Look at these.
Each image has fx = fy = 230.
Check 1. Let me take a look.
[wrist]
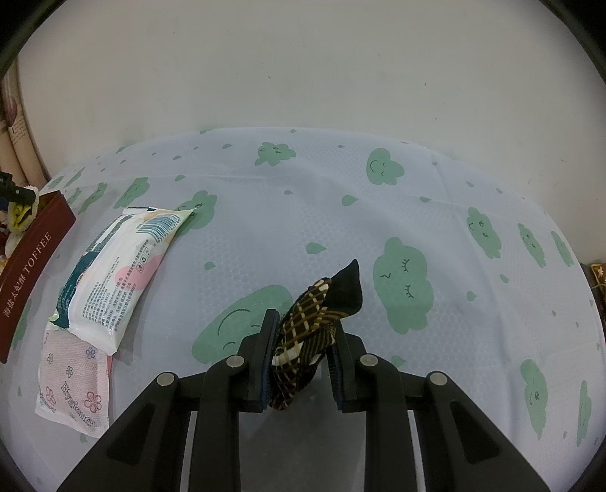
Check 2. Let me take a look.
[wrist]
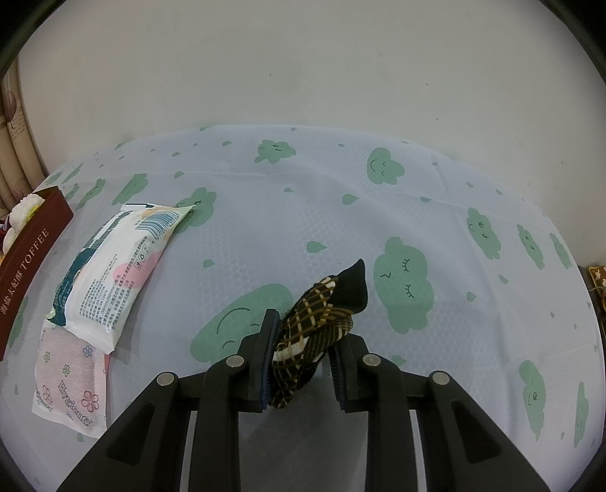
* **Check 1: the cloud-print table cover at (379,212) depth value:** 190mm
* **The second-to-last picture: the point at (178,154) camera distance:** 275mm
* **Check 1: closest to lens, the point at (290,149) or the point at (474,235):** The point at (474,235)
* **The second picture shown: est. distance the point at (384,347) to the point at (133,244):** 172mm
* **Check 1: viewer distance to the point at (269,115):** 286mm
